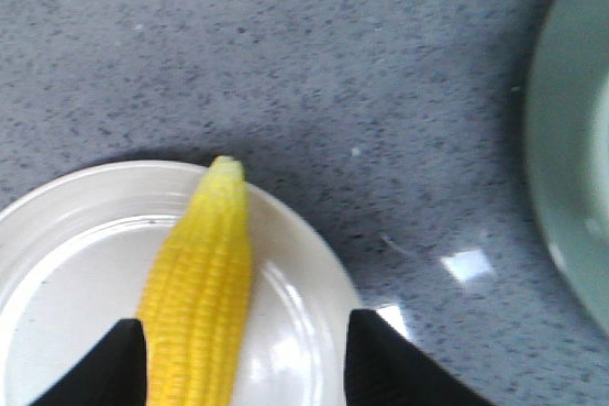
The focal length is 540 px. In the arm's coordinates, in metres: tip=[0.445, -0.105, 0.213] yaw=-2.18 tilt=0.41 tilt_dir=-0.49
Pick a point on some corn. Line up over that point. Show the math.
Corn: pixel (192, 313)
Spot straight below the gripper: (250, 295)
Offset right in the image: about -0.022 m
Offset up in the image: about -0.004 m
Image right, in the arm's axes = (cos(yaw), sin(yaw)) = (cos(-2.18), sin(-2.18)) = (-0.572, -0.820)
Image up, in the arm's axes = (-sin(yaw), cos(yaw)) = (0.820, -0.572)
Move = offset right * image right + offset up * image up = -0.022 * (-0.572, -0.820) + (-0.004) * (0.820, -0.572) = (0.009, 0.020) m
Goal = tip + move = (0.445, -0.105) + (0.009, 0.020) = (0.454, -0.085) m
Length of the move = sqrt(0.009^2 + 0.020^2) = 0.022 m
Lined up before the move (within 0.02 m)? 0.022 >= 0.02, so no
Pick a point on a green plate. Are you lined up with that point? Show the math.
Green plate: pixel (568, 90)
Spot straight below the gripper: (250, 295)
Offset right in the image: about 0.130 m
Offset up in the image: about 0.087 m
Image right, in the arm's axes = (cos(yaw), sin(yaw)) = (cos(-2.18), sin(-2.18)) = (-0.572, -0.820)
Image up, in the arm's axes = (-sin(yaw), cos(yaw)) = (0.820, -0.572)
Move = offset right * image right + offset up * image up = 0.130 * (-0.572, -0.820) + 0.087 * (0.820, -0.572) = (-0.003, -0.156) m
Goal = tip + move = (0.445, -0.105) + (-0.003, -0.156) = (0.442, -0.261) m
Length of the move = sqrt((-0.003)^2 + (-0.156)^2) = 0.156 m
Lined up (within 0.02 m)? 0.156 >= 0.02, so no
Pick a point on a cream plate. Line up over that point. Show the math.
Cream plate: pixel (55, 269)
Spot straight below the gripper: (250, 295)
Offset right in the image: about -0.090 m
Offset up in the image: about 0.008 m
Image right, in the arm's axes = (cos(yaw), sin(yaw)) = (cos(-2.18), sin(-2.18)) = (-0.572, -0.820)
Image up, in the arm's axes = (-sin(yaw), cos(yaw)) = (0.820, -0.572)
Move = offset right * image right + offset up * image up = -0.090 * (-0.572, -0.820) + 0.008 * (0.820, -0.572) = (0.058, 0.069) m
Goal = tip + move = (0.445, -0.105) + (0.058, 0.069) = (0.503, -0.036) m
Length of the move = sqrt(0.058^2 + 0.069^2) = 0.090 m
Lined up before the move (within 0.02 m)? 0.090 >= 0.02, so no
